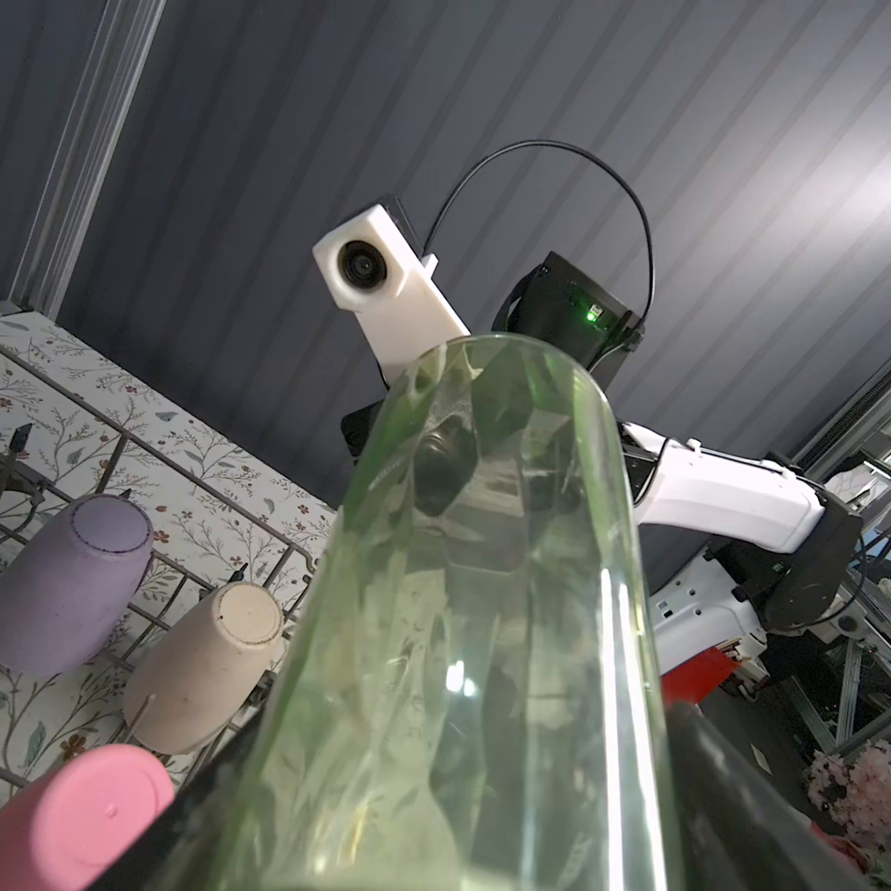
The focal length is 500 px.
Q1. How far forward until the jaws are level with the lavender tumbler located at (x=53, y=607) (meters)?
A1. 0.178

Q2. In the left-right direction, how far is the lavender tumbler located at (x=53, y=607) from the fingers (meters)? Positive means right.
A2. -0.267

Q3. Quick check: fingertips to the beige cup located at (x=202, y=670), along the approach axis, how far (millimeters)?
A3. 169

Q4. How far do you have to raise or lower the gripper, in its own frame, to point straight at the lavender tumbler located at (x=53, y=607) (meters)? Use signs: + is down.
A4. 0.142

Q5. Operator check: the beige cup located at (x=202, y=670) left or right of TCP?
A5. left

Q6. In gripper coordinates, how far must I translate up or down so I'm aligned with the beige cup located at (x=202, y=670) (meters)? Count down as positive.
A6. 0.185

